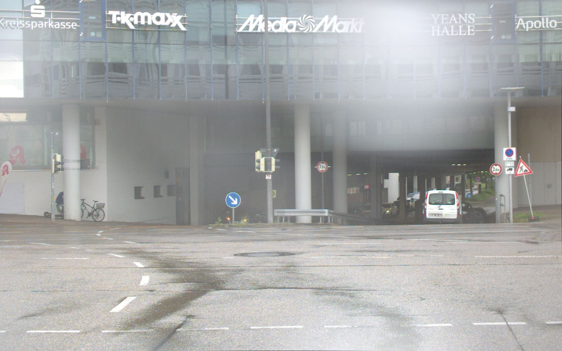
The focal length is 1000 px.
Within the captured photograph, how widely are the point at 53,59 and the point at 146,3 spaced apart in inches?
219

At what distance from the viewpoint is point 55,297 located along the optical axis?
12.5 m

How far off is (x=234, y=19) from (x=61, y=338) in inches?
1503

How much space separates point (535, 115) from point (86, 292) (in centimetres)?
4540

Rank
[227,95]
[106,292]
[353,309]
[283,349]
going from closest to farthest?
[283,349] < [353,309] < [106,292] < [227,95]

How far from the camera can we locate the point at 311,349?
8494 millimetres

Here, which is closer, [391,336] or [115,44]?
[391,336]

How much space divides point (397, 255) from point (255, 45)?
28.8 meters

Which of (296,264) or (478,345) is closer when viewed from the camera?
(478,345)

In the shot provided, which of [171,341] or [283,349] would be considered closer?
[283,349]

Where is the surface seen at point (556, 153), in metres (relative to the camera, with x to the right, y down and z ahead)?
(15.12, -0.98, 54.70)

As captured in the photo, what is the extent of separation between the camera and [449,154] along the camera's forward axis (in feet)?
219

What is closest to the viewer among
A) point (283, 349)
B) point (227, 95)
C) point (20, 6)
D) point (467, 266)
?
point (283, 349)

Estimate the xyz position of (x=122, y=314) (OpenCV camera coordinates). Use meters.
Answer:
(-1.71, 1.55, 10.98)

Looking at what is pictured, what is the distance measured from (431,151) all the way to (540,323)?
57.5 m

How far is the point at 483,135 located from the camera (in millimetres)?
55954

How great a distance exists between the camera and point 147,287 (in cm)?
1372

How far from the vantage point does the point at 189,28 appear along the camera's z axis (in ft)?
149

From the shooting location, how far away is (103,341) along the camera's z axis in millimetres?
9077

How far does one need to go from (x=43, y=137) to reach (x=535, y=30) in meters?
24.0

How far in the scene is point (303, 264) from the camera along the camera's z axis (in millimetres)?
17241

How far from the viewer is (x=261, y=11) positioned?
46636mm

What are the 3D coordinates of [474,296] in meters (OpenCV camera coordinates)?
(2.31, 1.47, 11.87)
